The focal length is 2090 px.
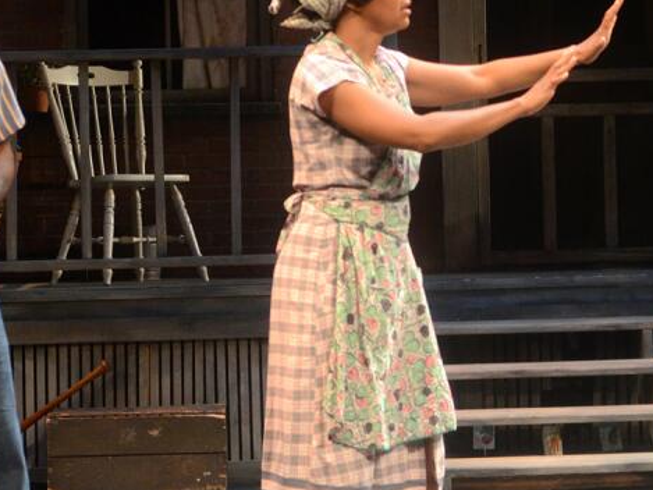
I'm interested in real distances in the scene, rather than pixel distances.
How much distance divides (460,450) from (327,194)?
3895mm

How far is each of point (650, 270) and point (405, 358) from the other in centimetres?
482

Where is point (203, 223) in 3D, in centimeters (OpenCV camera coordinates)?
(-63, -11, 1100)

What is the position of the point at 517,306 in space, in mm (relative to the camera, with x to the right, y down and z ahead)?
(809, 264, 8876)

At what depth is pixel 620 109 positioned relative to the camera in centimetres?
1094

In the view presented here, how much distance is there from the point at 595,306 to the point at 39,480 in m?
2.41

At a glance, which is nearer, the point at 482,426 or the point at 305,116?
the point at 305,116

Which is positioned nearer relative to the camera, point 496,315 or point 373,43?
point 373,43

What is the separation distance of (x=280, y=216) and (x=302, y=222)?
5894 mm

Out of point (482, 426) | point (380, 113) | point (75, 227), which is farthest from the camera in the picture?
point (75, 227)

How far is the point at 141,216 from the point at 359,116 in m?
5.88

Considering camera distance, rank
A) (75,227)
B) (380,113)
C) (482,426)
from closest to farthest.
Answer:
1. (380,113)
2. (482,426)
3. (75,227)

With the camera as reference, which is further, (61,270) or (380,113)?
(61,270)

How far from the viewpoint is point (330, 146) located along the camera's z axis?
5.00 metres

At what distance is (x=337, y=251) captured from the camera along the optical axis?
4.99 metres

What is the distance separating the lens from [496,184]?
11.3 meters

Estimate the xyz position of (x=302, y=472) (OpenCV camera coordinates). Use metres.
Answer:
(-0.05, 0.53, 4.94)

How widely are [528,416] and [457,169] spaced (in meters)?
2.95

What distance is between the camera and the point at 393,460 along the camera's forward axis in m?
4.98

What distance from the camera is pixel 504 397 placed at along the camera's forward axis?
884cm

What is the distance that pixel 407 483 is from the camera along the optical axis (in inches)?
197

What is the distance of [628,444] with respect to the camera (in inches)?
346

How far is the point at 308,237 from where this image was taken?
5000 mm
